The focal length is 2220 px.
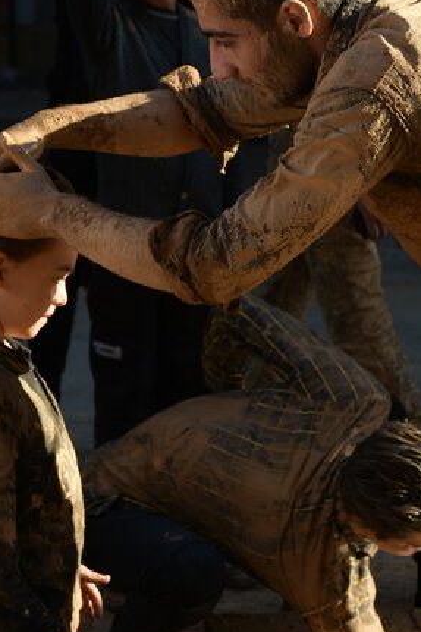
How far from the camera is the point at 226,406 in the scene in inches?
216

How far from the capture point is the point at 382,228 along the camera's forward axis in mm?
7087

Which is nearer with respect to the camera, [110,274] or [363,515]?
[363,515]

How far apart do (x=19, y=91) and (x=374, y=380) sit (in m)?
16.9

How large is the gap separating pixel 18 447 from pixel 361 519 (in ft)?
3.41

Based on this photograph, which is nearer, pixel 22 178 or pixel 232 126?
pixel 22 178

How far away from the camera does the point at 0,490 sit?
13.4ft

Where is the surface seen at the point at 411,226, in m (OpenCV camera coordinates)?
(0.41, -0.18, 4.51)

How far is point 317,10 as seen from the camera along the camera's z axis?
13.5ft

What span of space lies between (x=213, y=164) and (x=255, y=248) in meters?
3.04

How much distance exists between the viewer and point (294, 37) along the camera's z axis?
4128 millimetres

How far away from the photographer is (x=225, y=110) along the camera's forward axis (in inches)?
195

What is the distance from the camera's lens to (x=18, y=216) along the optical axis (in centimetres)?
415

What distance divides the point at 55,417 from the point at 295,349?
1295 mm

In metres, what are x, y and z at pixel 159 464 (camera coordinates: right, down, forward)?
(-0.13, 0.36, 5.43)

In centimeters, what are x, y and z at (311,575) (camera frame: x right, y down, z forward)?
(23, 60, 512)

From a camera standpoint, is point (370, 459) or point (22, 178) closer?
point (22, 178)

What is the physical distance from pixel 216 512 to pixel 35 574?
115cm

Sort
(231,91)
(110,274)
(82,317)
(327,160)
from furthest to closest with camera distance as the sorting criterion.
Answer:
(82,317), (110,274), (231,91), (327,160)

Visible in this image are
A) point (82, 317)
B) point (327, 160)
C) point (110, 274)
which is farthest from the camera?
point (82, 317)

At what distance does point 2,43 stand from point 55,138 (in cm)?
1868

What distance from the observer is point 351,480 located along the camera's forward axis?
500 cm

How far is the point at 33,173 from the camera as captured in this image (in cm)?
420
